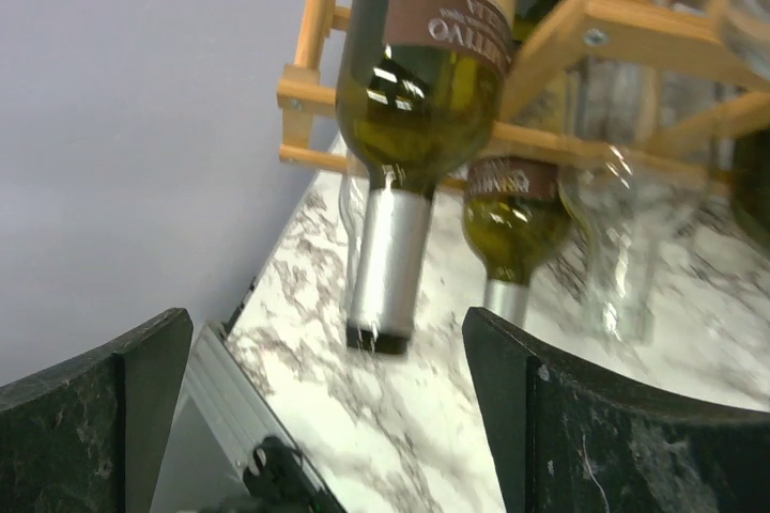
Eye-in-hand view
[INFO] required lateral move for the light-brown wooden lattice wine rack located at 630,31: right
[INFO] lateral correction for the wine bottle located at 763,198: right
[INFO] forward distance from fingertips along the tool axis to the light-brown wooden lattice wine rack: 7.7 cm
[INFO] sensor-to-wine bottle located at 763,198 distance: 22.5 cm
